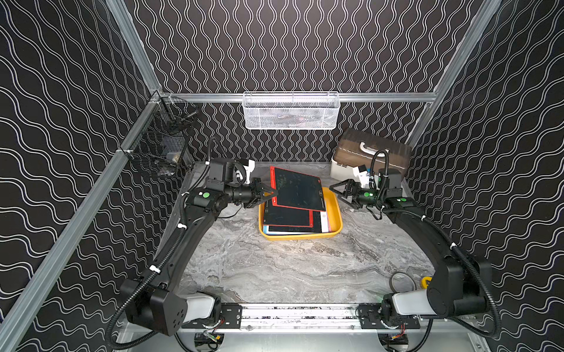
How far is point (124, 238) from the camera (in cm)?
75.5
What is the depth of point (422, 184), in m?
1.062
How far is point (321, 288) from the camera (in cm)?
81.9
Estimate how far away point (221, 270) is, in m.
0.865
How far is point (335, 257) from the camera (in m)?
0.894
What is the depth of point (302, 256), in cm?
89.6
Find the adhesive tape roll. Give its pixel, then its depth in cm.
(399, 281), 83.4 cm
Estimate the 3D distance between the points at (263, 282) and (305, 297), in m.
0.165
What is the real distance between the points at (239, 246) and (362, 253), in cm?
51.4
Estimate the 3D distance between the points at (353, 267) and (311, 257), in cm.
16.8
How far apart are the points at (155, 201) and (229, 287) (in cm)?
48.2
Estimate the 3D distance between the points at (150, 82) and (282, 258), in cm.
88.8
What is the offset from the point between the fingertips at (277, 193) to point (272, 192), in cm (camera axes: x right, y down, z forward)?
-1.5, -0.5, -0.4
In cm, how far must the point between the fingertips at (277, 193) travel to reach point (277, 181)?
4.8
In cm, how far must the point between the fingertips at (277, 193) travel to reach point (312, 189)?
16.3
